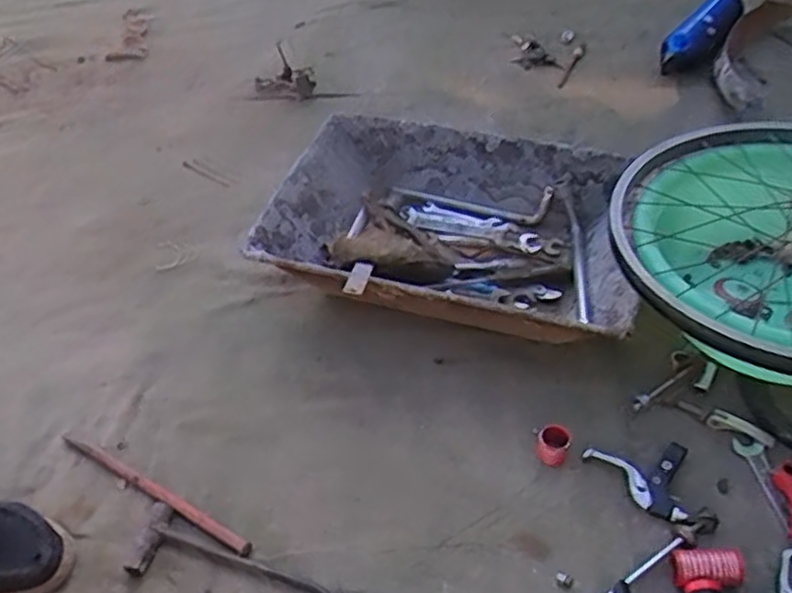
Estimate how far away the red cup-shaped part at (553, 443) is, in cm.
80.6
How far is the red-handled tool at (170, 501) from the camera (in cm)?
82.4
